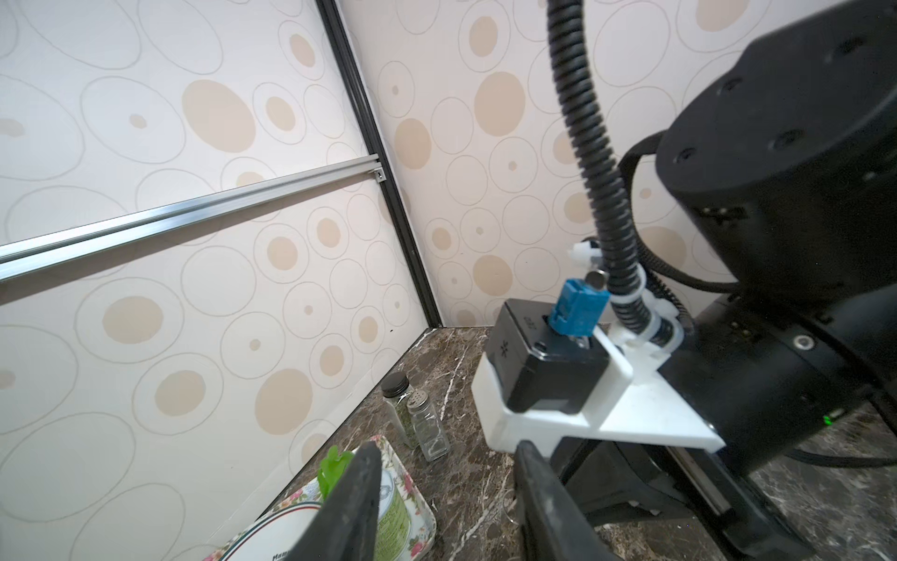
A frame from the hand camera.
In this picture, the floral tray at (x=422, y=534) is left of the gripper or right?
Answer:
left
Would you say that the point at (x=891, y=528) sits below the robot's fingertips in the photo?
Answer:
yes
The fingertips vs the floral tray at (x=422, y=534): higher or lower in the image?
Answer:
higher
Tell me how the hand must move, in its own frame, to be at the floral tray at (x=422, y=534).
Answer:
left: 2.4 cm, down: 32.6 cm, forward: 14.3 cm
